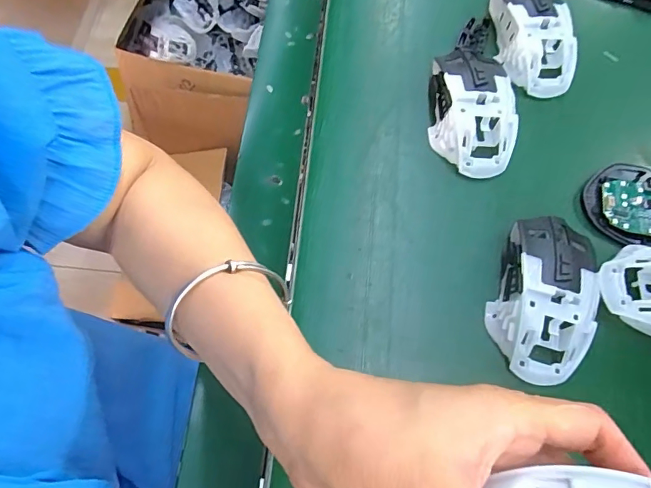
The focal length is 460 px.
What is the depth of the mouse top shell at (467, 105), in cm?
37.0
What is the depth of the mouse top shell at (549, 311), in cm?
31.1
